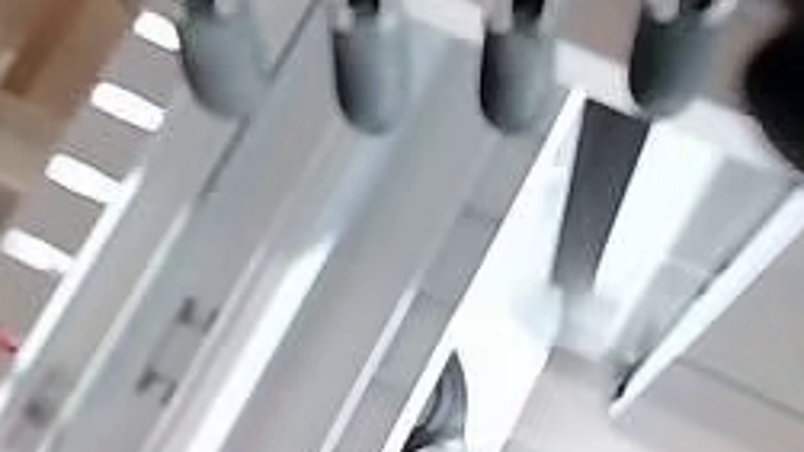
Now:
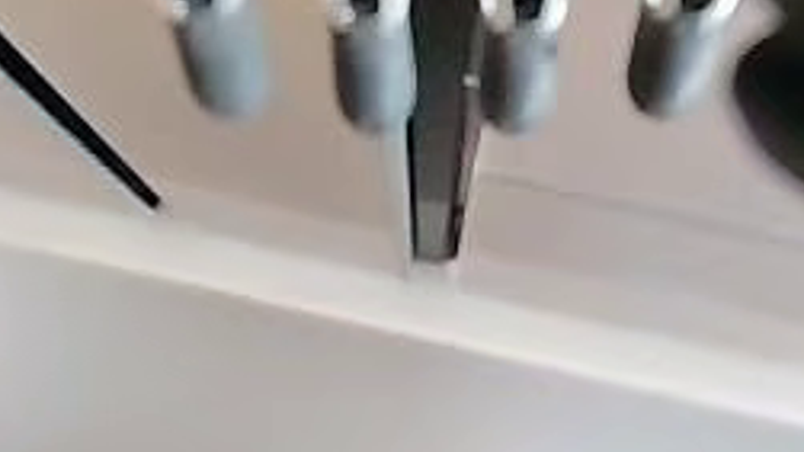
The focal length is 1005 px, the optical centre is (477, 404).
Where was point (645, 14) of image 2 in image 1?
on the gripper
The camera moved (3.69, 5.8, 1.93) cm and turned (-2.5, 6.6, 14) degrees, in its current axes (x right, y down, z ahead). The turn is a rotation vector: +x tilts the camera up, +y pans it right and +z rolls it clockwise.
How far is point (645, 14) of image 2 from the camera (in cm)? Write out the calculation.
Same point in image 1: it moves with the camera, so can't triangulate
Depth by eye ~ 15.8 cm
